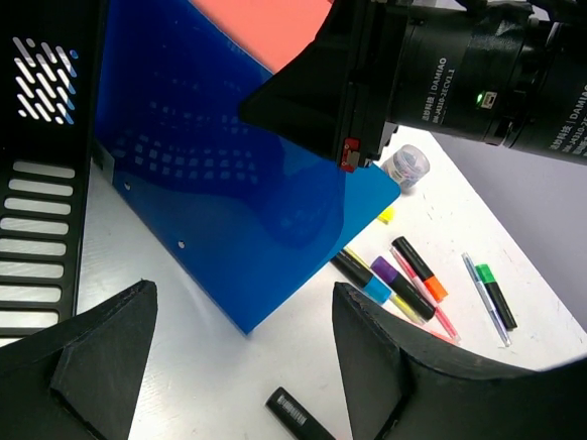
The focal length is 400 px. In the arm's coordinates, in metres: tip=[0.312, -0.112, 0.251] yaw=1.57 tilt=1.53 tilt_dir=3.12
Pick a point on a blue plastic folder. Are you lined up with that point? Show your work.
Blue plastic folder: pixel (251, 211)
Spot straight below the gripper: (133, 423)
Gap right in the image ≈ 0.047 m
Gap up in the image ≈ 0.142 m
Image right, in the arm's axes = (cos(yaw), sin(yaw)) = (cos(1.57), sin(1.57)) = (0.001, 1.000)
Image up, in the arm's axes = (-sin(yaw), cos(yaw)) = (-1.000, 0.001)
Move = gap right * image right + gap up * image up = 0.047 * (0.001, 1.000) + 0.142 * (-1.000, 0.001) = (-0.142, 0.047) m
Target = tip + move = (0.312, -0.112) + (-0.142, 0.047) = (0.170, -0.065) m
Distance to move = sqrt((-0.142)^2 + 0.047^2) = 0.150 m
Lined up (within 0.02 m)? 0.150 >= 0.02, so no
